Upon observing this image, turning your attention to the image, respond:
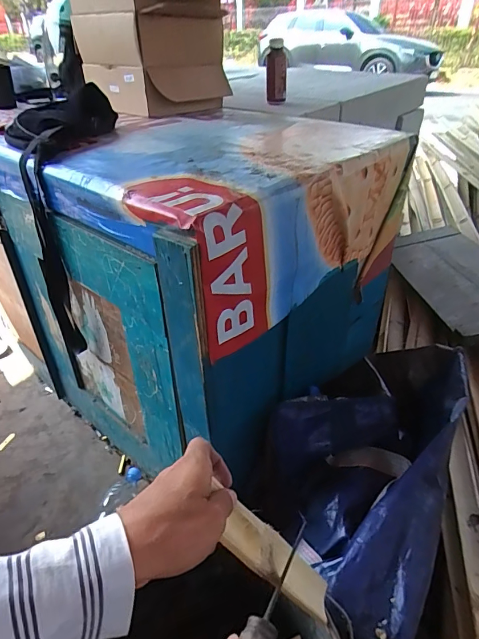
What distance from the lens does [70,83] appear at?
1200 mm

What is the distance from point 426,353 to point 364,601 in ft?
1.563

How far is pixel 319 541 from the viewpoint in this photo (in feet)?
2.355

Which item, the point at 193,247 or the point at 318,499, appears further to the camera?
the point at 318,499

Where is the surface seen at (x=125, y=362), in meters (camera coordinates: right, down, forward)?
(-0.228, 0.085, 0.813)

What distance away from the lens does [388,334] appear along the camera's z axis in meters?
1.235

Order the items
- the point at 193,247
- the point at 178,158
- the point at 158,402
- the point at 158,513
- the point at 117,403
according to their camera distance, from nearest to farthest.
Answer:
the point at 158,513 → the point at 193,247 → the point at 178,158 → the point at 158,402 → the point at 117,403

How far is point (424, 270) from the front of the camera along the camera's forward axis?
1.356m

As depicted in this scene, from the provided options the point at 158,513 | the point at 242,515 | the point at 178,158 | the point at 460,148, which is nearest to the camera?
the point at 158,513

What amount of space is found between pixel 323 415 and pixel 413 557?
0.825ft

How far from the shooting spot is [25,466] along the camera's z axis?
3.533 ft

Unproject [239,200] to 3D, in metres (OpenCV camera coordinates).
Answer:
(0.000, -0.150, 0.513)

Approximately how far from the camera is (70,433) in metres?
1.156

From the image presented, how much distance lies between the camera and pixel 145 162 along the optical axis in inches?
26.11

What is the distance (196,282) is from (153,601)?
1.575 ft

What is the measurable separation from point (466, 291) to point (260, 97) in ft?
2.658

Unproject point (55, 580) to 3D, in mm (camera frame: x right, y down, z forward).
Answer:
(-108, 153, 239)

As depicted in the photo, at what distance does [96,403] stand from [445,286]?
1057mm

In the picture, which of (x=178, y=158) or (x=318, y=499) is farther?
(x=318, y=499)

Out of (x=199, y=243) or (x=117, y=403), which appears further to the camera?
(x=117, y=403)

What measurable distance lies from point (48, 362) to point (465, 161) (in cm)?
200.6

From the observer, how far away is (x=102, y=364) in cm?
92.6

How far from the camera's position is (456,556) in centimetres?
67.8
